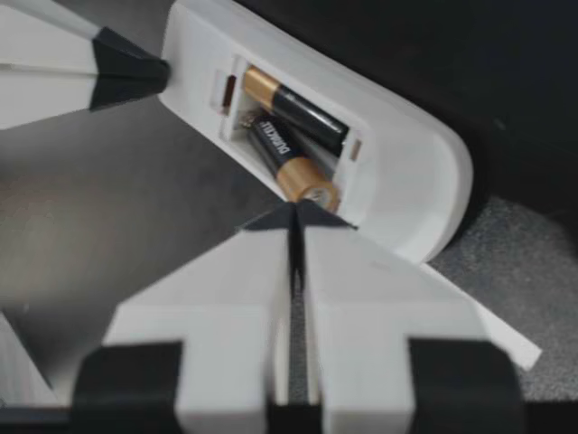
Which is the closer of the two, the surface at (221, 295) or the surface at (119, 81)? the surface at (221, 295)
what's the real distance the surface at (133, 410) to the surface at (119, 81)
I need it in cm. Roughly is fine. 18 cm
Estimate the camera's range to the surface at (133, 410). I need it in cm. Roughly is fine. 6 cm
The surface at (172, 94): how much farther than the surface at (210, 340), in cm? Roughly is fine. 16 cm
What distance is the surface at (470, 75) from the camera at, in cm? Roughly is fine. 16 cm
